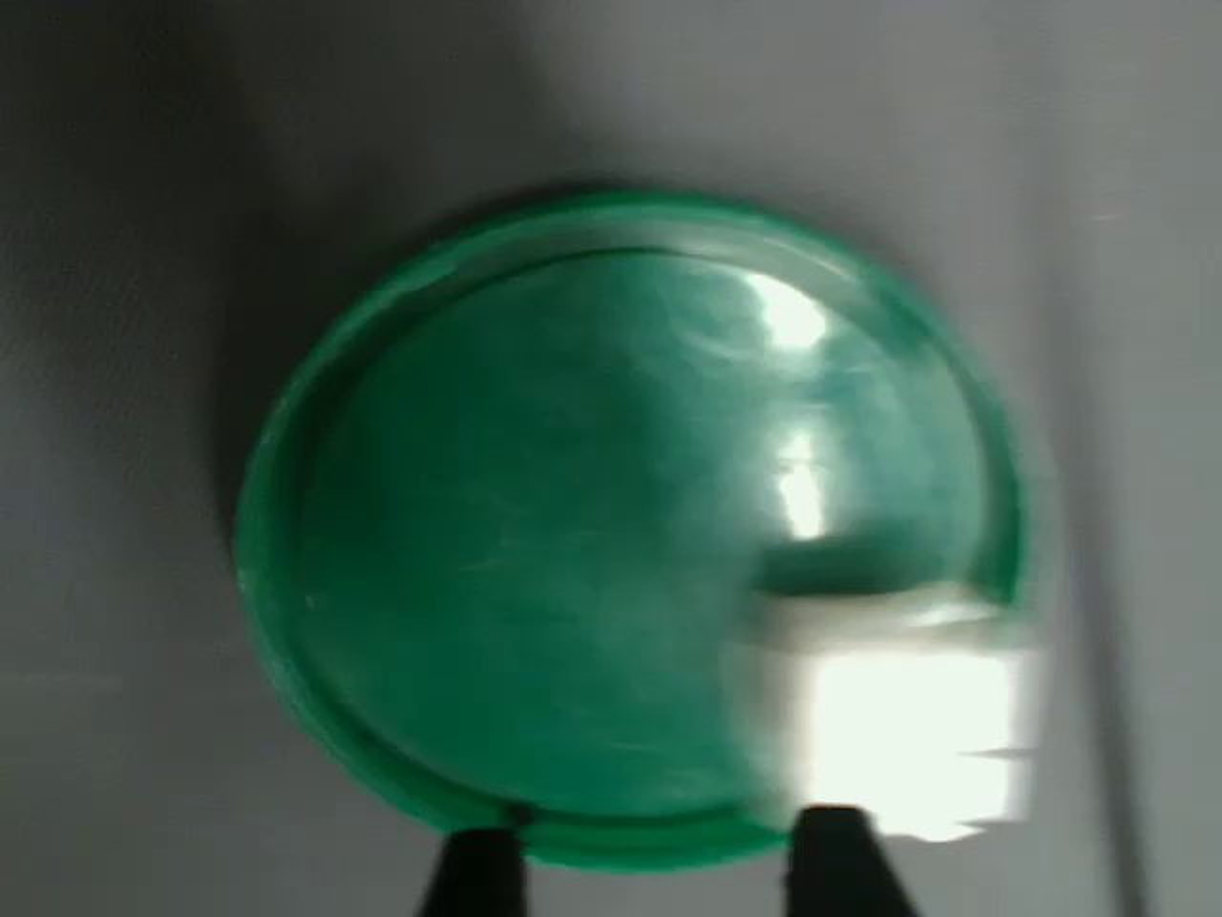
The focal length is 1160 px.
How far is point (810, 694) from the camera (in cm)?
13.8
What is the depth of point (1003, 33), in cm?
11.3
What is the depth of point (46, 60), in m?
0.11
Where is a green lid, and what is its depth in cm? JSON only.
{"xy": [613, 415], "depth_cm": 12.4}
